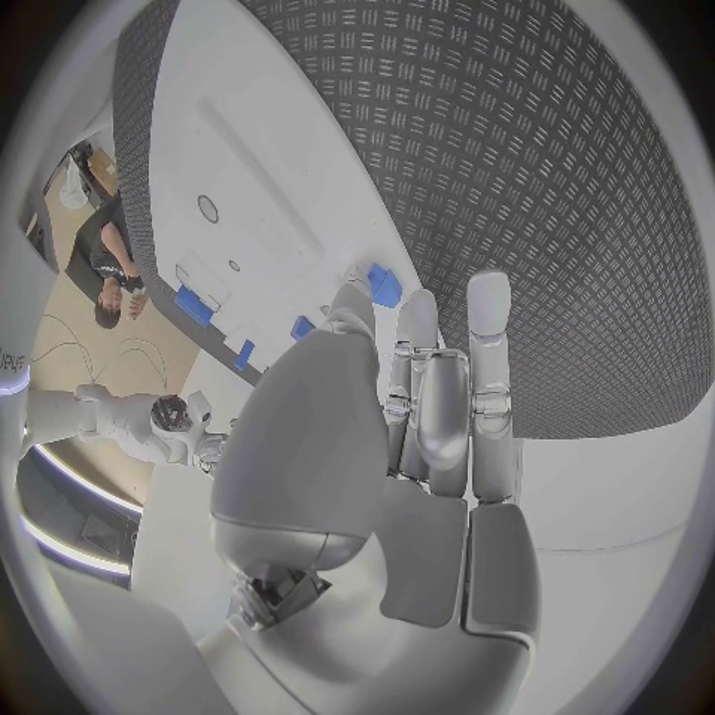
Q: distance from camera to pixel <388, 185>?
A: It's 9.3 cm away.
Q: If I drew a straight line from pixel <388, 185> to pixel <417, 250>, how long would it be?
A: I get 3.8 cm.
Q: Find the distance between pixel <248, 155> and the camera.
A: Depth: 8.6 cm.
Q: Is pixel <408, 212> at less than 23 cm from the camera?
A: yep
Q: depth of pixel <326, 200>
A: The depth is 10.5 cm.
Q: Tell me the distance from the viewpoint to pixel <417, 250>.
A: It's about 11.8 cm away.
